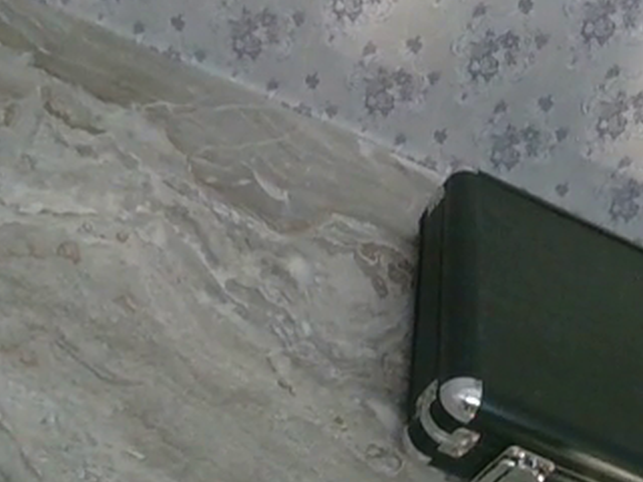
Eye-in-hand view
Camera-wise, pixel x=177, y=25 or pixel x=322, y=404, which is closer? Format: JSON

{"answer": "pixel x=322, y=404"}

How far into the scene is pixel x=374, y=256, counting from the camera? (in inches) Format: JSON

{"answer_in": 21.2}

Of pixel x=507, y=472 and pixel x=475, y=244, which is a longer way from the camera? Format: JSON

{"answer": "pixel x=475, y=244"}

